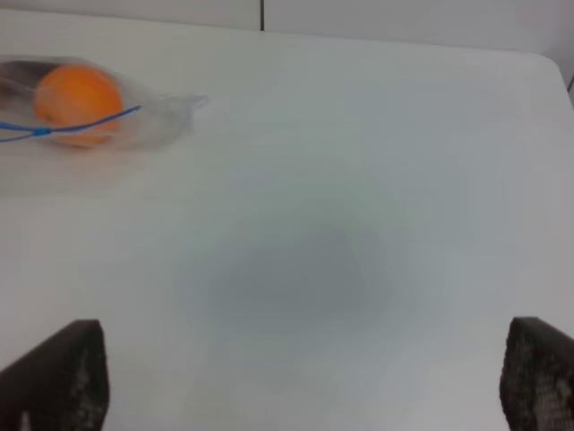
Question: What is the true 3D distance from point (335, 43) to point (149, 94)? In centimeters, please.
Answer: approximately 22 centimeters

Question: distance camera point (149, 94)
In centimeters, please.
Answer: approximately 55 centimeters

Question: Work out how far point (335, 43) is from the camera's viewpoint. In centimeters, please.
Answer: approximately 62 centimeters

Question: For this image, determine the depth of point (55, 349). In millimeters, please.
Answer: approximately 101 millimeters

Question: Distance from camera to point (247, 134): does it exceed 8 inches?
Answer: yes

